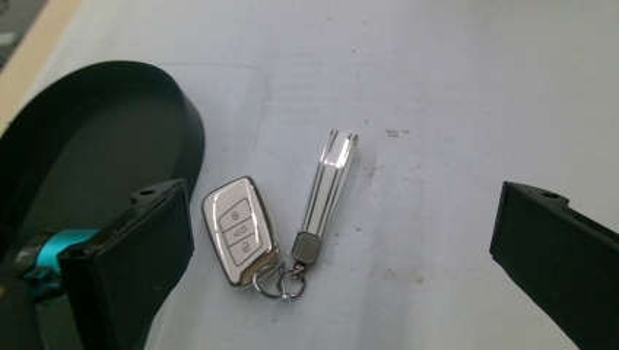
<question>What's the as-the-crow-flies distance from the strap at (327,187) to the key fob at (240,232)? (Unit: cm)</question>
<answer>About 6.1 cm</answer>
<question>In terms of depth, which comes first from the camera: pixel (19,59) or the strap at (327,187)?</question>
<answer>The strap at (327,187)</answer>
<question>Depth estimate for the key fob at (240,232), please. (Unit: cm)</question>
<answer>About 19.7 cm</answer>
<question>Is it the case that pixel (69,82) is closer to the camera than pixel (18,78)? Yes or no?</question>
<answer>Yes</answer>
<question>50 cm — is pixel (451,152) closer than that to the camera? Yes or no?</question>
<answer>Yes</answer>
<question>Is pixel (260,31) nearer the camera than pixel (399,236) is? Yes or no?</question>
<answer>No</answer>
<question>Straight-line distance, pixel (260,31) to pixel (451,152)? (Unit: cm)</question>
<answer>About 19.6 cm</answer>
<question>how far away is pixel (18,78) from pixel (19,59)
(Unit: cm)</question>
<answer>About 3.1 cm</answer>
